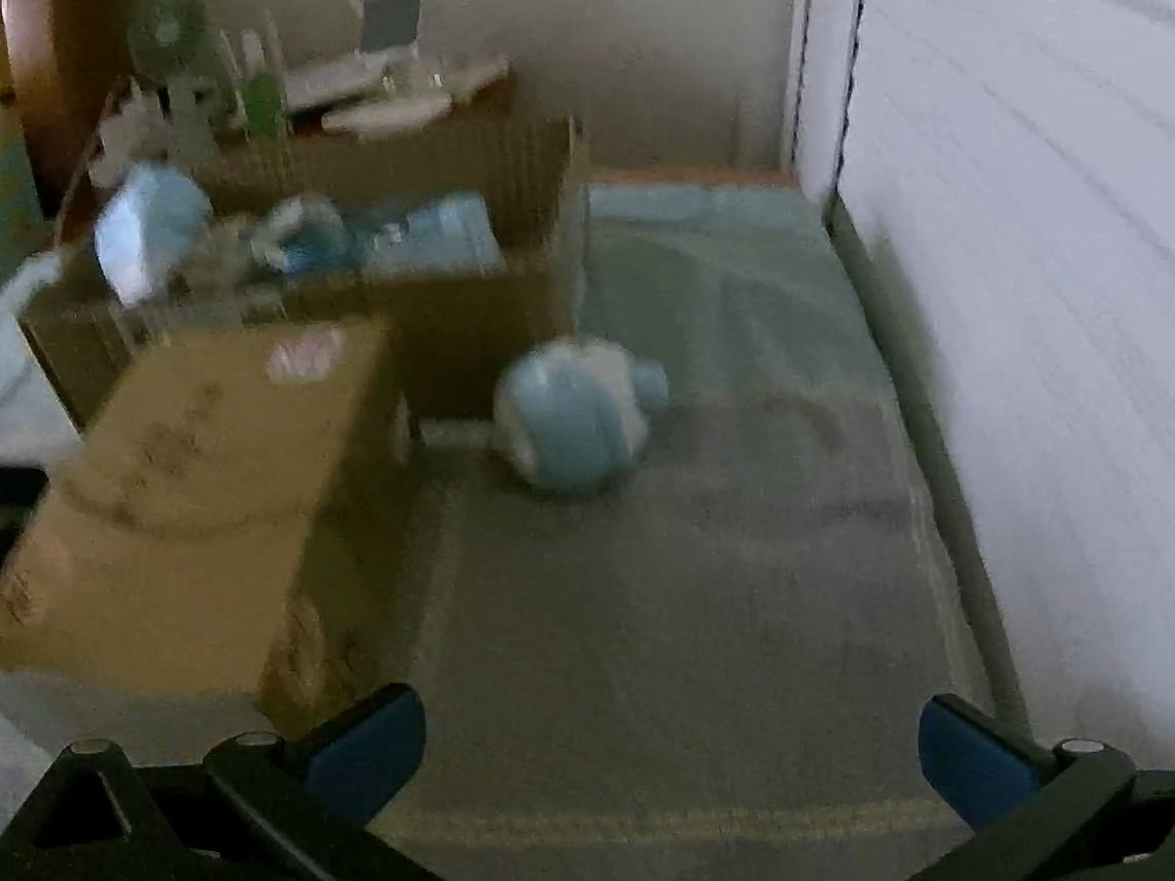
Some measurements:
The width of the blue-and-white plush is 5 centimetres.
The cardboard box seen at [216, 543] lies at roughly 15 centimetres from the camera.
